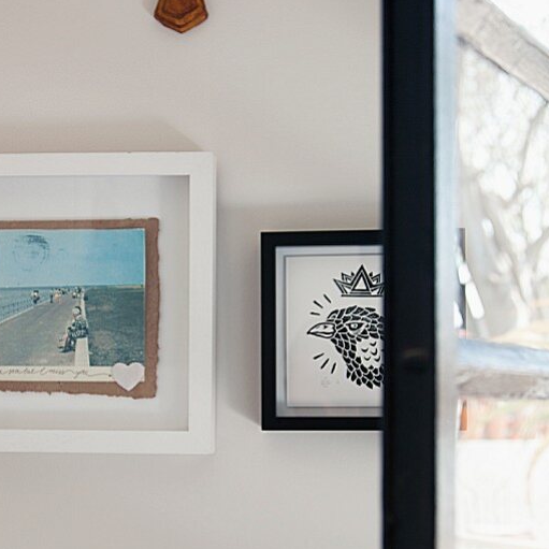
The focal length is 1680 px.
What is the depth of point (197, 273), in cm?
166.0
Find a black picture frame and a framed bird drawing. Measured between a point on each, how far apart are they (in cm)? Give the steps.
Black picture frame: at (273, 336), depth ≈ 165.5 cm
Framed bird drawing: at (321, 331), depth ≈ 165.3 cm
Difference across the image ≈ 4.8 cm
Depth difference = 165.5 − 165.3 = 0.2 cm
Total distance = √(difference across the image² + depth difference²) = √(4.8² + 0.2²) = 4.8 cm
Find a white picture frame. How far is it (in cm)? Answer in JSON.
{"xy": [32, 199], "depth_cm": 170.4}
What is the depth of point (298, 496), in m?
1.679
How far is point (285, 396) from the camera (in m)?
1.656
